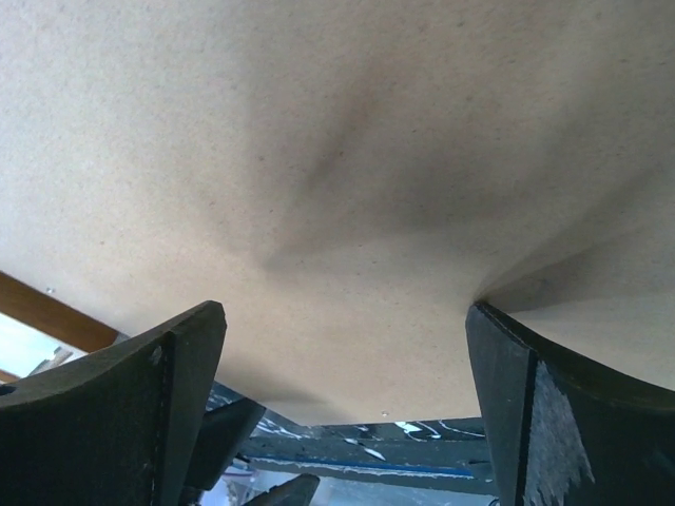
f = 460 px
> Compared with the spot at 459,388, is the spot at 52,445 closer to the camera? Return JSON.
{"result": true}
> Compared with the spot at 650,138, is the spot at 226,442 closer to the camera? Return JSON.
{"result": false}
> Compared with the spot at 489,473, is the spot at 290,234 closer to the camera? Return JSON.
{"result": true}
